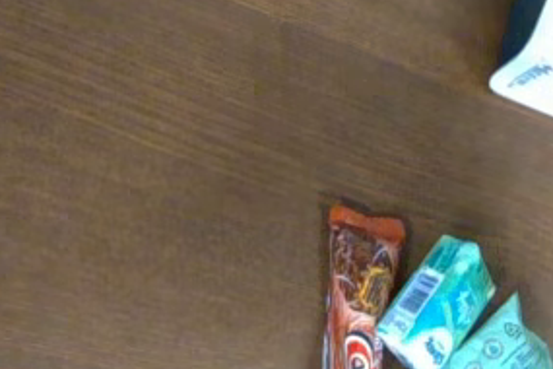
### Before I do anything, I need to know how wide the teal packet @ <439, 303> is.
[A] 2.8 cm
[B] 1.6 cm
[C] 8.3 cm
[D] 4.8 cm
D

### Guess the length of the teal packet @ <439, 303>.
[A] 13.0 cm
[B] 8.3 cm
B

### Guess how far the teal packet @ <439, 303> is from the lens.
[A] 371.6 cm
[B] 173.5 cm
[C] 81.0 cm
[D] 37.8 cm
D

